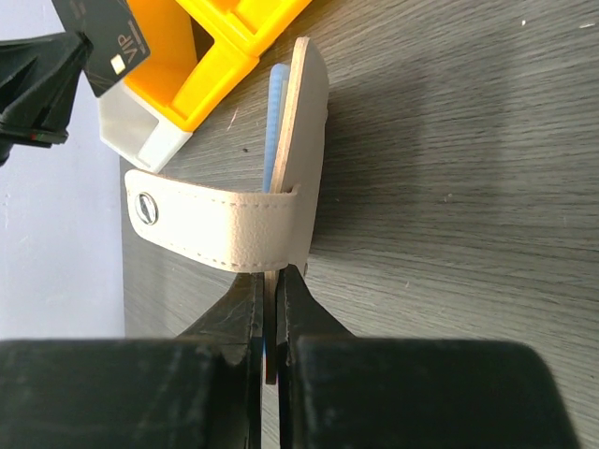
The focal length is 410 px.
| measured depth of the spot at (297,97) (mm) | 114 |
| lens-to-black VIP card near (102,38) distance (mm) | 279 |
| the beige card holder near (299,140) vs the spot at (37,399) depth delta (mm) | 90 |
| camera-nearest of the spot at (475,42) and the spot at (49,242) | spot at (475,42) |
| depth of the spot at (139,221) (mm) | 118 |
